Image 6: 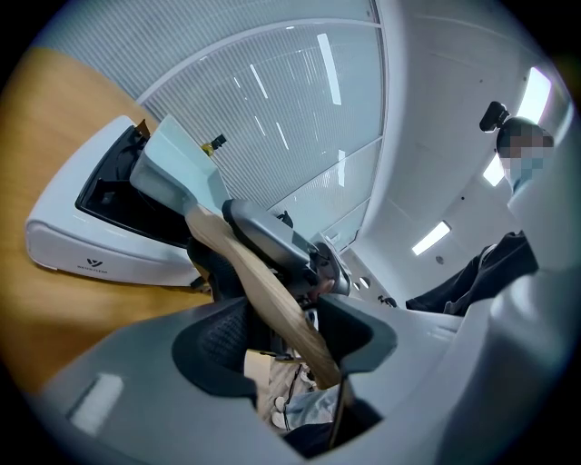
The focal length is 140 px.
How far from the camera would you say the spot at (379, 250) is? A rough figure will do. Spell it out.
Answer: Three hundred sixty-eight centimetres
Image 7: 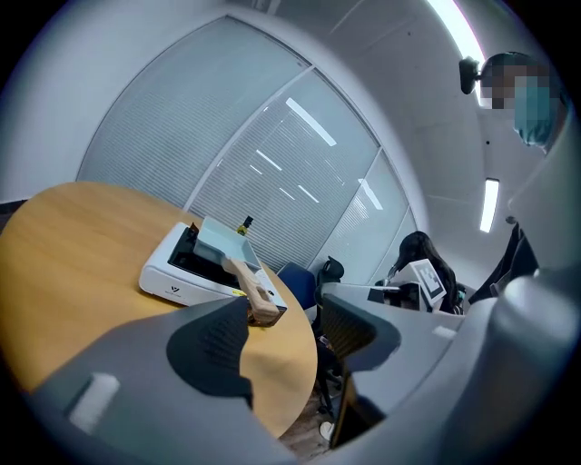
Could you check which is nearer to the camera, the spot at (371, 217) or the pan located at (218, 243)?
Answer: The pan located at (218, 243)
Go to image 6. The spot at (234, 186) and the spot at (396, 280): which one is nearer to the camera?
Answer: The spot at (234, 186)
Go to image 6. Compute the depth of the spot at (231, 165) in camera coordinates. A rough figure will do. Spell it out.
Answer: Seventy-seven centimetres
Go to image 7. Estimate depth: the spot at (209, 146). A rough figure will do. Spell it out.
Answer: Seventy-five centimetres
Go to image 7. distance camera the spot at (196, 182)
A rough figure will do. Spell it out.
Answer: Seventy-eight centimetres
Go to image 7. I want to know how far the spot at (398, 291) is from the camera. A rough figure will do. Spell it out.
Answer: Thirteen centimetres
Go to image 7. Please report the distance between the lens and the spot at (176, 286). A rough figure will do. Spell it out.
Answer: Nineteen centimetres
